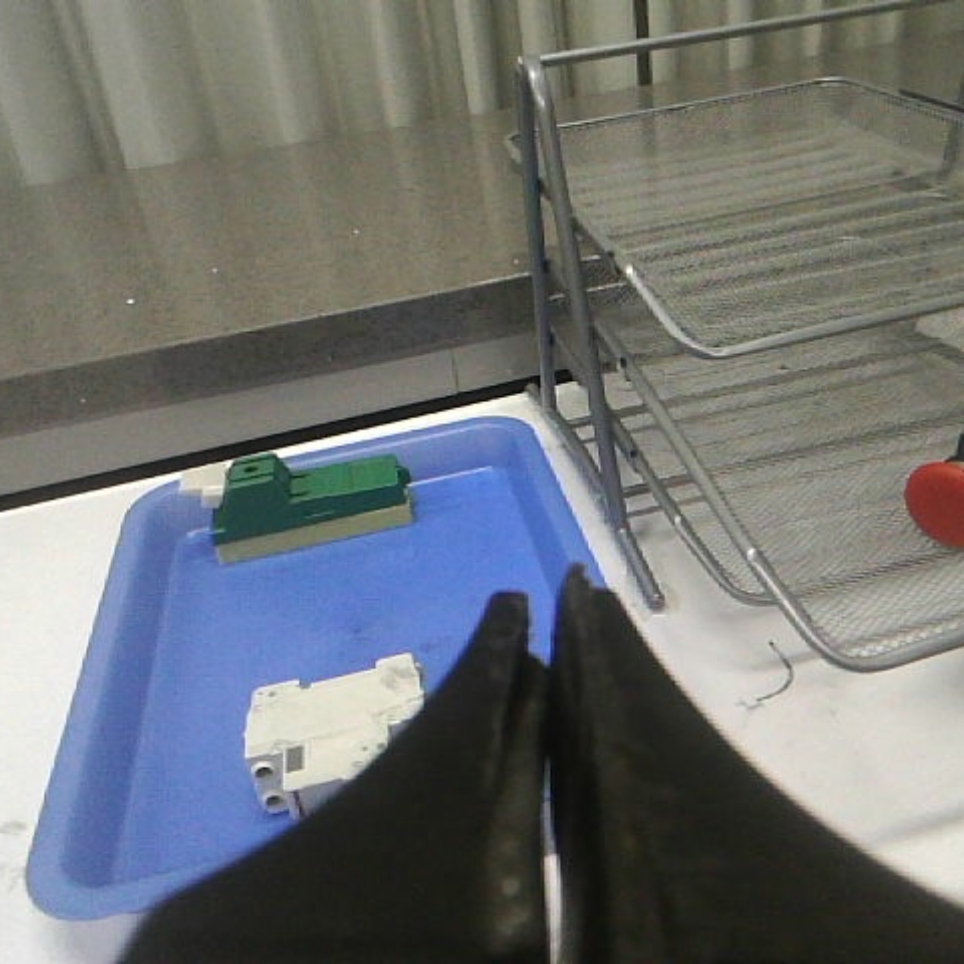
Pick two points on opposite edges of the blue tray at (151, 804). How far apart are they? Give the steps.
Real size ~ 31.1 cm
Edge pixels: (54, 767), (540, 448)
Size in the image = sqrt((540 - 54)**2 + (767 - 448)**2) = 581 px
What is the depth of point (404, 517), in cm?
60.9
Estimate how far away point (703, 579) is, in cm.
53.8
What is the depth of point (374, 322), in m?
0.705
